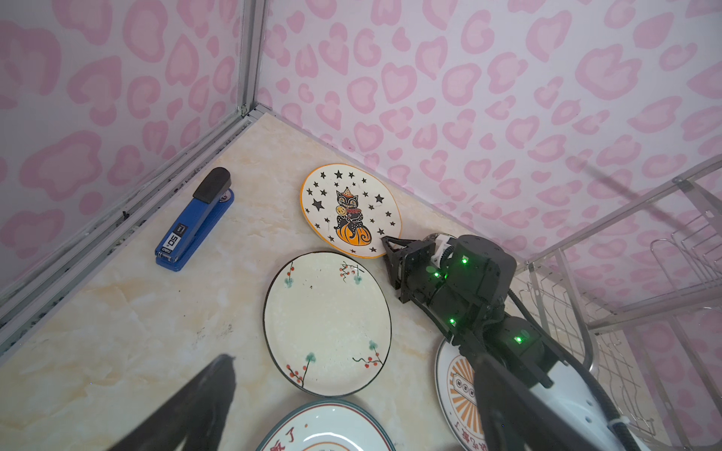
In the pointing direction, the distance still to close between the jaws and the star-and-cat plate near [349, 207] is 0.425 m.
To bring the tool in line with the cream floral plate near [327, 318], nudge it left.
The distance from the fingertips to the blue stapler is 0.331 m.
